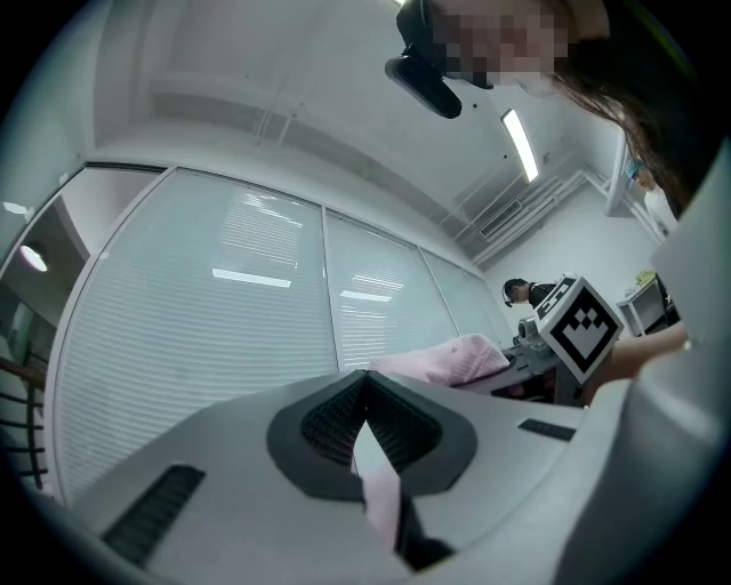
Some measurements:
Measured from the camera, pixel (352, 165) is 188 centimeters away.
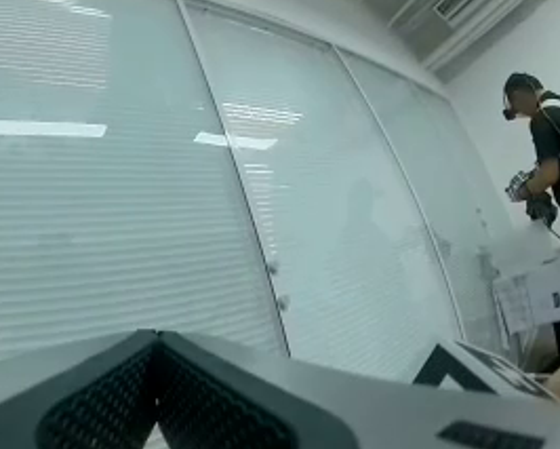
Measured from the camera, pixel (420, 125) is 225 centimeters away.
